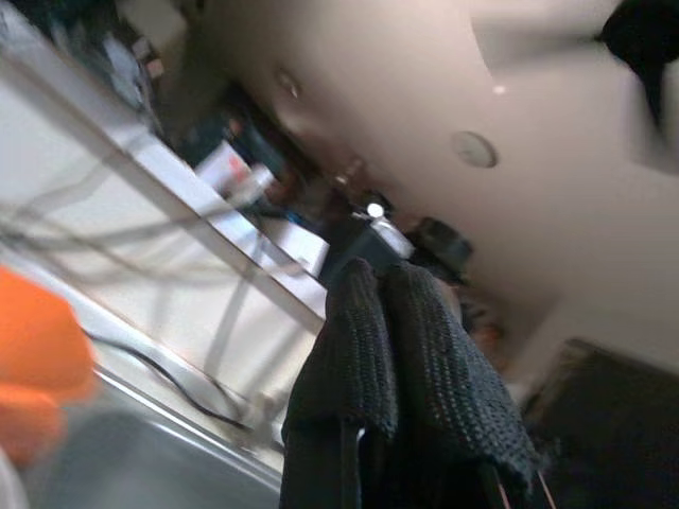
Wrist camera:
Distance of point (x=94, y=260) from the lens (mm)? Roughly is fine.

Depth: 511 millimetres.

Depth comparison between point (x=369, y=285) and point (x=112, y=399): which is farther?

Point (x=112, y=399) sits farther back.

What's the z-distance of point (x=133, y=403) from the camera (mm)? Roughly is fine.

Estimated at 463 millimetres.

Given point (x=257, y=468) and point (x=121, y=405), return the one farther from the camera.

Point (x=257, y=468) is the more distant one.

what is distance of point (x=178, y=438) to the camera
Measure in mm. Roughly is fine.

Depth: 485 millimetres.

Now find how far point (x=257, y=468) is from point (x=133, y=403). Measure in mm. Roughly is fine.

Roughly 184 millimetres.

